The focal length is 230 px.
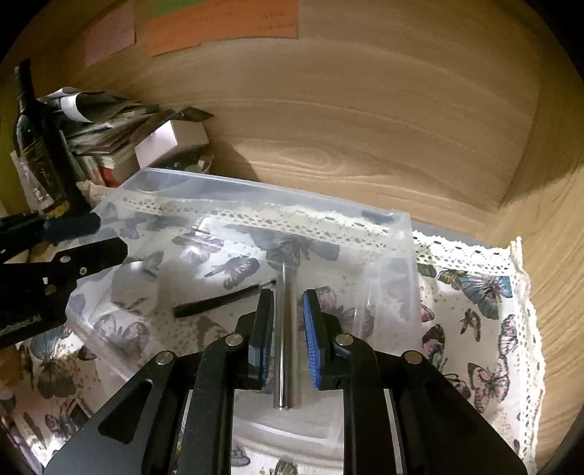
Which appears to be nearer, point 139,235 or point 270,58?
point 270,58

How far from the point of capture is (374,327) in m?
0.161

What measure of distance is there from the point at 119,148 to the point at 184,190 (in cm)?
11.9

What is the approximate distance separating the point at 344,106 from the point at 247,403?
0.288m

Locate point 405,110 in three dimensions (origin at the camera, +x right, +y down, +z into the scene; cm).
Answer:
(13.1, -14.5, 19.2)

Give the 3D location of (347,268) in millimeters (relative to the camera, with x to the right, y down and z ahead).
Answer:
(57, 25, 207)

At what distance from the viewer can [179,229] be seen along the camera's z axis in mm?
236

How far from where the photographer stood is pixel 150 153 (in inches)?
8.61

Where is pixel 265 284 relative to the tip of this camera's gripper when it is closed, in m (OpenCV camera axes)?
(-0.019, -0.001, 0.063)

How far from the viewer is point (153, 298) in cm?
17.3

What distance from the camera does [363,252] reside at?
8.63 inches

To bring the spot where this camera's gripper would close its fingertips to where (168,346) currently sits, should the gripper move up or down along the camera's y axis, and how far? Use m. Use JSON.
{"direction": "down", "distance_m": 0.044}

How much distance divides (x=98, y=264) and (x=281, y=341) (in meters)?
0.124

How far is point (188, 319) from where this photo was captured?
163 millimetres

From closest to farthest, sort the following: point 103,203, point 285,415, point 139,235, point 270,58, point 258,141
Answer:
point 285,415 < point 103,203 < point 270,58 < point 139,235 < point 258,141

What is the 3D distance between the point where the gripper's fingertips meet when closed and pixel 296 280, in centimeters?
6.3

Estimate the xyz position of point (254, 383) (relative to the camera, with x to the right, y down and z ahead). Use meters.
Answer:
(-0.011, 0.046, 0.063)

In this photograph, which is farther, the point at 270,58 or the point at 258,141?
the point at 258,141

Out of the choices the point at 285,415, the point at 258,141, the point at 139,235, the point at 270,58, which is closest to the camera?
the point at 285,415

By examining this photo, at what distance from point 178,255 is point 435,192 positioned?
31.9cm

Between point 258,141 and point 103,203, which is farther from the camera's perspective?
point 258,141

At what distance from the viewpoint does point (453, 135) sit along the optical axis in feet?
0.618

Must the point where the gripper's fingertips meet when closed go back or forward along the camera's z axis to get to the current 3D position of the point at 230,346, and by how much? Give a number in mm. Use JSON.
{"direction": "back", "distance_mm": 58}

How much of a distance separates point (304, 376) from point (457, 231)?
304mm

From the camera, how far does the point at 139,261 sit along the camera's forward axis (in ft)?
0.659

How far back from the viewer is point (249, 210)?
0.243 metres

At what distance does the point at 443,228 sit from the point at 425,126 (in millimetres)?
157
